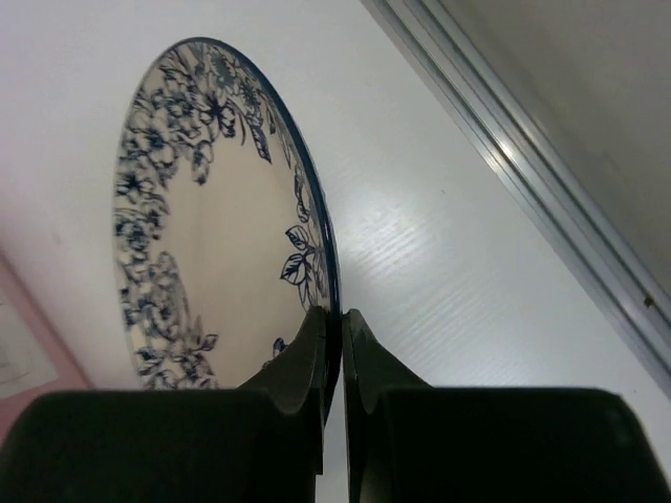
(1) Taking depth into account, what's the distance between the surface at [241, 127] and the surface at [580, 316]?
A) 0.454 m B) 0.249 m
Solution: B)
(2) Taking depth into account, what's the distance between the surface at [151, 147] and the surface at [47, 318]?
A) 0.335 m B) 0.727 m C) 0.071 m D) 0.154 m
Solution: D)
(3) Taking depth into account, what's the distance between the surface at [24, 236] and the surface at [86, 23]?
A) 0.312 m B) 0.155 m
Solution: B)
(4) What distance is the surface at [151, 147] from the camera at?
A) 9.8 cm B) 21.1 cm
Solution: B)
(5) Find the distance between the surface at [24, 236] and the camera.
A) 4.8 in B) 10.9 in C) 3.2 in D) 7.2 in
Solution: B)
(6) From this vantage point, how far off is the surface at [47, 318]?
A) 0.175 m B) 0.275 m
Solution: B)
